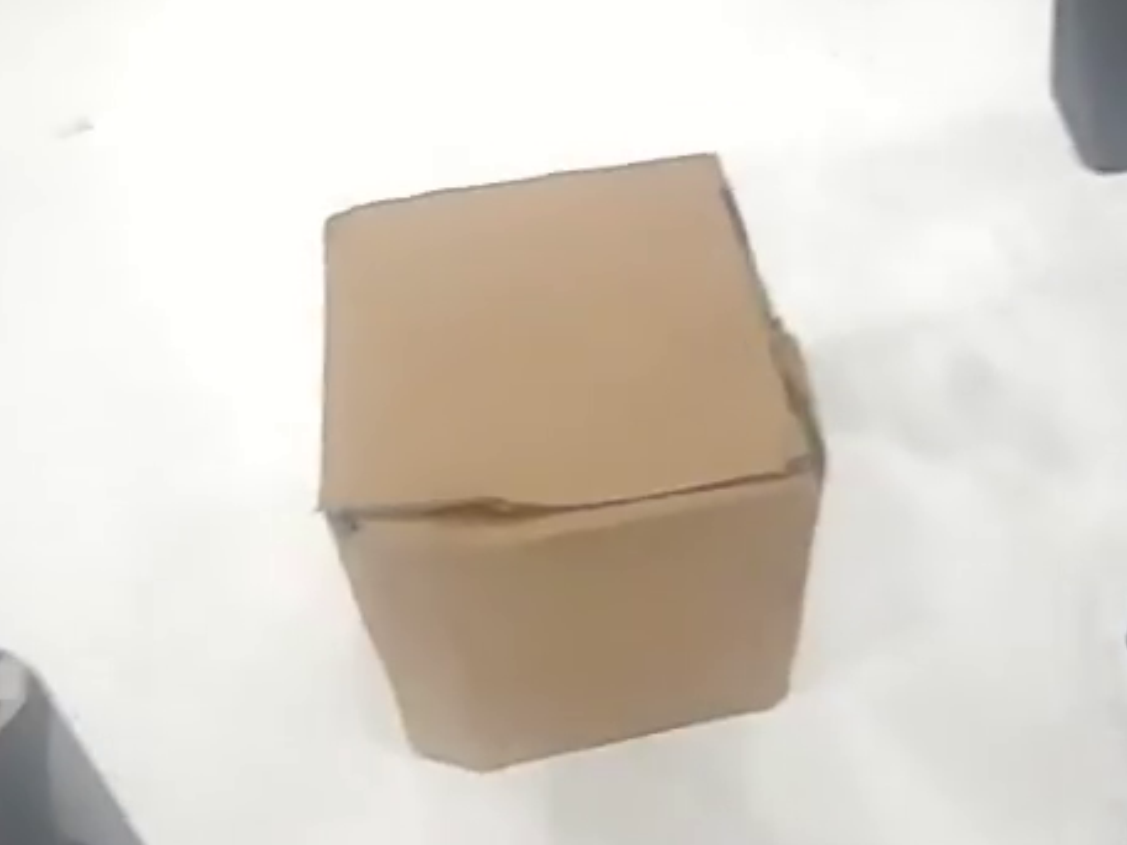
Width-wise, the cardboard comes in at 0.081 m.
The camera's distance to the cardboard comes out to 0.194 m.
